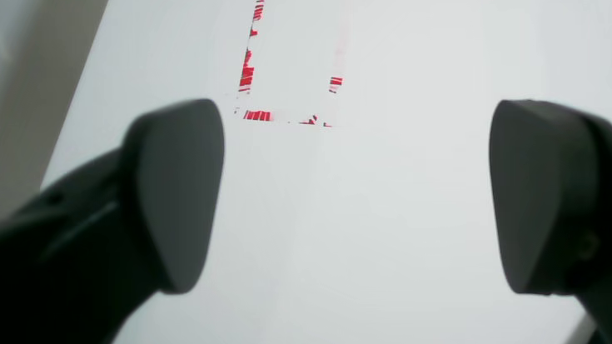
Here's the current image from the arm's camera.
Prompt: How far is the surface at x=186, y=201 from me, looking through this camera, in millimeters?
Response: approx. 96 millimeters

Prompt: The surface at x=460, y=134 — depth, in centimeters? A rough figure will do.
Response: approx. 32 centimeters

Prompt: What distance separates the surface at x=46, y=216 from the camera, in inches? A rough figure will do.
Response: approx. 3 inches

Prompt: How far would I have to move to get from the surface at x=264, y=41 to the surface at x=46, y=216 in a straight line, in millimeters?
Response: approx. 341 millimeters

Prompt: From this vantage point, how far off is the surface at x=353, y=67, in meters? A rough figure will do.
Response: approx. 0.36 meters

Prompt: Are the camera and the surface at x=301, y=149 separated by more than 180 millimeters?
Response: yep

